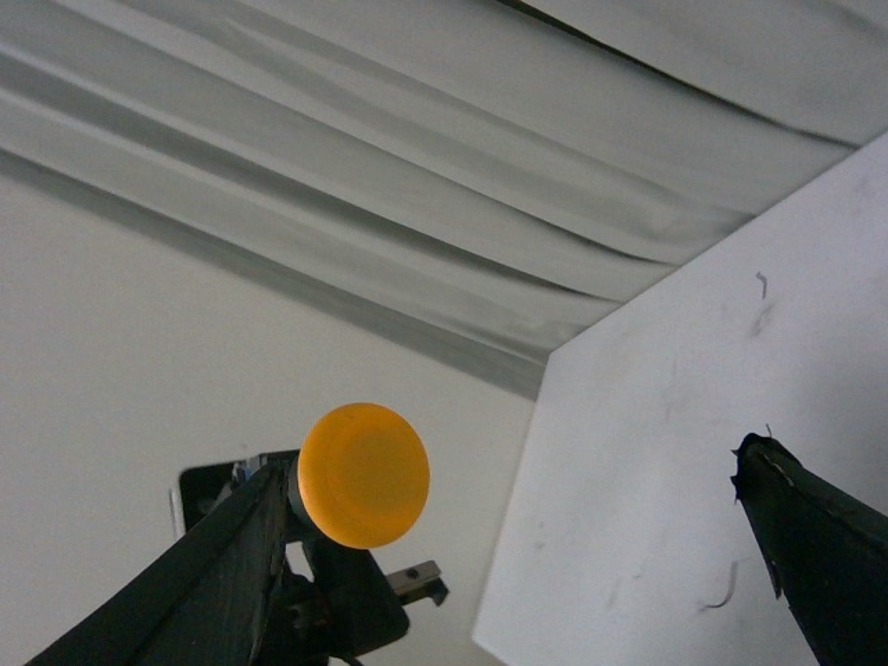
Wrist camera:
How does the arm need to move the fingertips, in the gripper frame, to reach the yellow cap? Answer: 1.2 in to the left; 1.3 in down; 1.3 in forward
